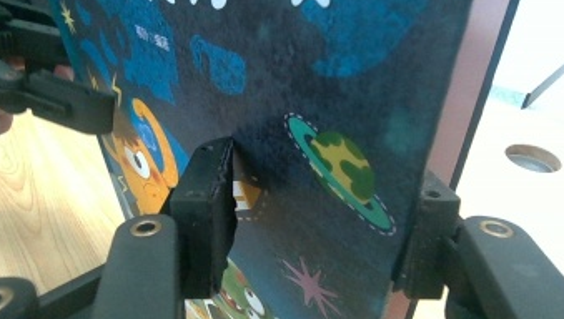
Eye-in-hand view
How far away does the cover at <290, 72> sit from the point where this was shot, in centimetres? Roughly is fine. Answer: Roughly 7 centimetres from the viewpoint.
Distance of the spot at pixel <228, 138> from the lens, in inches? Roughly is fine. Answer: 4 inches.
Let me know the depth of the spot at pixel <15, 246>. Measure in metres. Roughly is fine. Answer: It's roughly 0.30 metres from the lens.
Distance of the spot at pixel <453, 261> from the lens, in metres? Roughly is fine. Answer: Approximately 0.07 metres.
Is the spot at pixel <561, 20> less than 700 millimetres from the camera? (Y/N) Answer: N
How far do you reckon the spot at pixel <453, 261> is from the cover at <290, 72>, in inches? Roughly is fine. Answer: Just about 2 inches.
